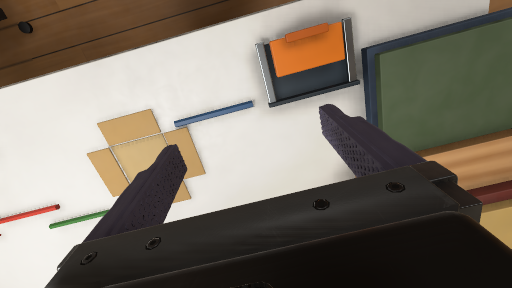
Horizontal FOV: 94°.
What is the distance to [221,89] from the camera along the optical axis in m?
0.401

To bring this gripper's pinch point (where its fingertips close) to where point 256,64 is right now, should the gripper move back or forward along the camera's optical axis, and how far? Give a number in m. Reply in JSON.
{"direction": "forward", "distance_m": 0.202}

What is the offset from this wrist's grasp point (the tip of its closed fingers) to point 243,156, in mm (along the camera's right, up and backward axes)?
(-19, -27, -267)

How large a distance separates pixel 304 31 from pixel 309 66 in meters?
0.050

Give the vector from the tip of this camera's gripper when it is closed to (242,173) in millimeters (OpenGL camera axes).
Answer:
(-22, -61, -282)

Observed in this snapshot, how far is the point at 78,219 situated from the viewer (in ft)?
1.590

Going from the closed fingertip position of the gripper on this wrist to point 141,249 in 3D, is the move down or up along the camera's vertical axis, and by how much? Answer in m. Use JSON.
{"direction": "down", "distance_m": 0.034}

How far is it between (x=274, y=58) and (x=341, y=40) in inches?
3.91

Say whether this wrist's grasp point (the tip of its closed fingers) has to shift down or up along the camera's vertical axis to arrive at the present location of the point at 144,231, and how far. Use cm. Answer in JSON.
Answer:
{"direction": "down", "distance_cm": 3.2}

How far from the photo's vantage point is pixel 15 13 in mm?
960

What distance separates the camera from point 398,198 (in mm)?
62

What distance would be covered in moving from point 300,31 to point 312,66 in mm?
54

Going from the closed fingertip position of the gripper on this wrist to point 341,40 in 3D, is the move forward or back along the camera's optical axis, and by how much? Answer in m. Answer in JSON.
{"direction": "forward", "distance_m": 0.159}

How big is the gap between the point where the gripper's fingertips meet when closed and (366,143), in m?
0.093

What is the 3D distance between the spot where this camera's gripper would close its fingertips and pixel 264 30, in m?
0.250

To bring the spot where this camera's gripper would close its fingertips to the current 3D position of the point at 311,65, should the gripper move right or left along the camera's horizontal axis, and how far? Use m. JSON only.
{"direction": "right", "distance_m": 0.088}

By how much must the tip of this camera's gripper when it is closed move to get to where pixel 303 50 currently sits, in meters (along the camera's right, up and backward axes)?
(0.074, 0.133, -0.162)

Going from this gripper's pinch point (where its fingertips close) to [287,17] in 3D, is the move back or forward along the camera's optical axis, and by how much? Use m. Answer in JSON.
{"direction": "forward", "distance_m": 0.176}

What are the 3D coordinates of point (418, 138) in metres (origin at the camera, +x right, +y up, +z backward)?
(0.277, 0.009, -0.407)

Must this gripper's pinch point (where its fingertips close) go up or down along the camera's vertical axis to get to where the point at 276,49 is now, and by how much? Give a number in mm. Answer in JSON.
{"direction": "up", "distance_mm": 133}
